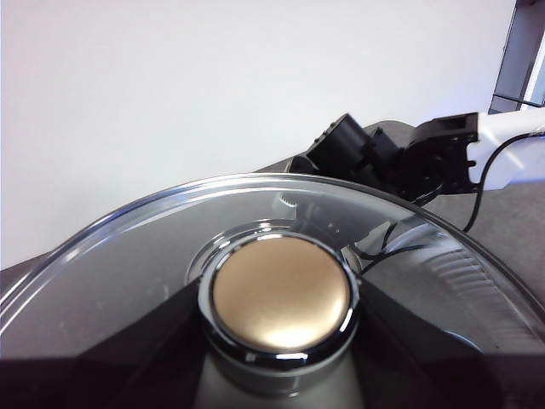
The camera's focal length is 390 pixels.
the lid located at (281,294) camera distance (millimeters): 93
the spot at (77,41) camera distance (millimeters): 659
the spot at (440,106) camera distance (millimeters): 1408
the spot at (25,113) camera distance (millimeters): 665
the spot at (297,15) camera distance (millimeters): 885
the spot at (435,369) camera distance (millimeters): 71
